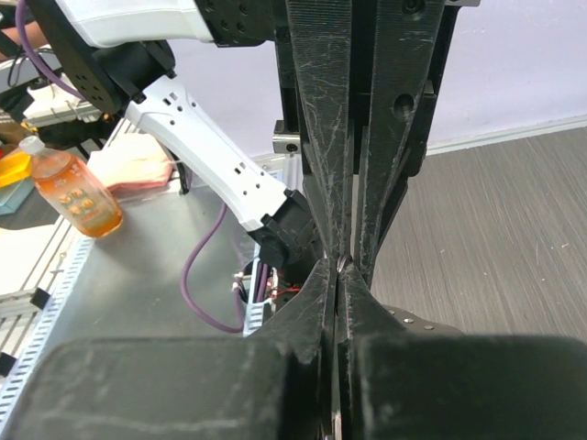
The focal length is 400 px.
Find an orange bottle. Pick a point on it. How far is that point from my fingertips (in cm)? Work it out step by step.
Where the fingertips would meet: at (337, 273), depth ≈ 14.9 cm
Orange bottle: at (71, 188), depth ≈ 67.5 cm
Ahead = object depth − fingertip depth = 67.5 − 14.9 = 52.6 cm
Right of the fingertips ≈ -46.9 cm
Down from the fingertips ≈ -8.1 cm
Distance = √(ahead² + right² + down²) = √(52.6² + (-46.9)² + (-8.1)²) = 70.9 cm
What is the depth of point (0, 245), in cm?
82.0
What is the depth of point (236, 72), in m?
0.693
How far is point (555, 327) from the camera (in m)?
0.477
